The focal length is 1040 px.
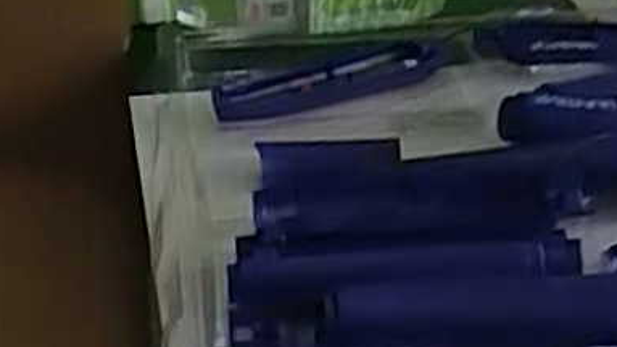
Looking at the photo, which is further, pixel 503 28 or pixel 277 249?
pixel 503 28

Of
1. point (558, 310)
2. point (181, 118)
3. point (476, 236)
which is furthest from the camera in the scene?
point (181, 118)

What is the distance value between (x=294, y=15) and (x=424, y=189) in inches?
9.70

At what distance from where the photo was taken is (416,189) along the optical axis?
568 millimetres

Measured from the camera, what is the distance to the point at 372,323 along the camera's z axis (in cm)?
47.0

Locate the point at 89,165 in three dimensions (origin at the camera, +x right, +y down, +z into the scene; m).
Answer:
(-0.169, -0.006, 0.799)

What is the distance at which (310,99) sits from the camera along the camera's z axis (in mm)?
686

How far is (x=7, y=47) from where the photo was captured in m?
0.78

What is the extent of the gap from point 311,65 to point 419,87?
3.13 inches

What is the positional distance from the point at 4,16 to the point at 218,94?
181mm

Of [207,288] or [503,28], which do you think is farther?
[503,28]

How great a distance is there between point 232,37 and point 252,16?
0.02 meters

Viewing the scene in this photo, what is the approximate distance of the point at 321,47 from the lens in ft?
2.46

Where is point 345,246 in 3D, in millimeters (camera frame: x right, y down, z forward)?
(18, 35, 510)

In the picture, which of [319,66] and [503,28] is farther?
[503,28]

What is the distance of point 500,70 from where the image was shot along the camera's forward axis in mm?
756

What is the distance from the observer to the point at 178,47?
724 millimetres

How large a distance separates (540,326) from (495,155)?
0.14 m

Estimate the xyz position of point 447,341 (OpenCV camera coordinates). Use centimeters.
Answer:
(6.1, 7.4, 46.6)

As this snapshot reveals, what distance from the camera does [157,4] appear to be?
76.9 cm

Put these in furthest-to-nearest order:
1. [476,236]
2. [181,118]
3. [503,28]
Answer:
[503,28] → [181,118] → [476,236]

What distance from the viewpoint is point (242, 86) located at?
69.7 cm

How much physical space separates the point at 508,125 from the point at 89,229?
37.6cm
